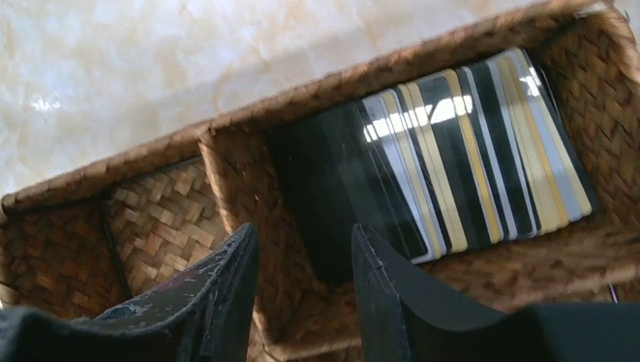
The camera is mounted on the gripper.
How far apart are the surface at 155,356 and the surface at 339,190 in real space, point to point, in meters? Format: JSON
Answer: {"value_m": 0.171}
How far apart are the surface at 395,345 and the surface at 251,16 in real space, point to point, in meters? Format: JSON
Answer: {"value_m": 0.204}
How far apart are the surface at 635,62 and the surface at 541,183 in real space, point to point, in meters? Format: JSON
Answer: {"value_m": 0.075}
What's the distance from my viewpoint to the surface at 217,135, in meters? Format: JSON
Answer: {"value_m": 0.164}
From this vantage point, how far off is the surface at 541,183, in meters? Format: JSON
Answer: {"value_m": 0.197}
